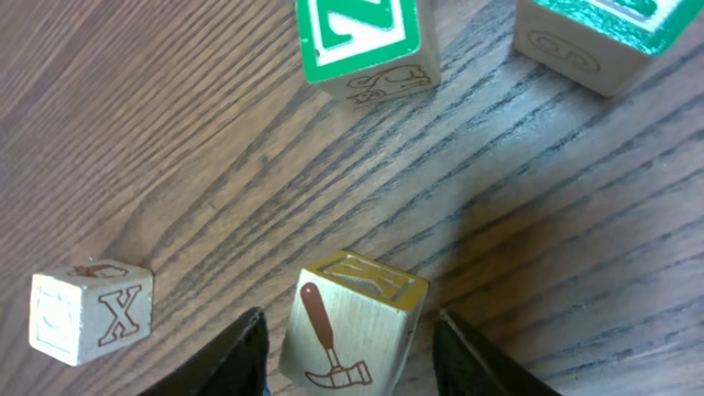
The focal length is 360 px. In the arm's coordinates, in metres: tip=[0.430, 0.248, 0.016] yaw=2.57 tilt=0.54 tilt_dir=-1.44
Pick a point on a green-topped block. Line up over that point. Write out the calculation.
Green-topped block: at (367, 39)
Where the gripper would land: (347, 327)
Offset right in the image ≈ 0.008 m
Offset up in the image ≈ 0.071 m
Image right, in the arm's axes = (cos(yaw), sin(yaw)) = (cos(2.57), sin(2.57)) = (-0.841, 0.541)
Image up, in the arm's axes = (-sin(yaw), cos(yaw)) = (-0.541, -0.841)
Move = offset right · image right + offset up · image up = 0.008 · (-0.841, 0.541) + 0.071 · (-0.541, -0.841) = (-0.045, -0.055) m
Target = tip + move = (0.430, 0.248) + (-0.045, -0.055) = (0.385, 0.193) m
Distance to move = √((-0.045)² + (-0.055)²) = 0.071 m
Lined up to begin with (within 0.02 m)? 0.071 ≥ 0.02, so no
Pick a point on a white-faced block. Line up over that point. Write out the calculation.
White-faced block: at (91, 297)
Where the gripper would land: (347, 327)
Offset right in the image ≈ -0.101 m
Offset up in the image ≈ -0.003 m
Image right, in the arm's axes = (cos(yaw), sin(yaw)) = (cos(2.57), sin(2.57)) = (-0.841, 0.541)
Image up, in the arm's axes = (-sin(yaw), cos(yaw)) = (-0.541, -0.841)
Move = offset right · image right + offset up · image up = -0.101 · (-0.841, 0.541) + (-0.003) · (-0.541, -0.841) = (0.087, -0.052) m
Target = tip + move = (0.430, 0.248) + (0.087, -0.052) = (0.517, 0.196) m
Distance to move = √(0.087² + (-0.052)²) = 0.101 m
Lined up to begin with (within 0.02 m)? 0.101 ≥ 0.02, so no
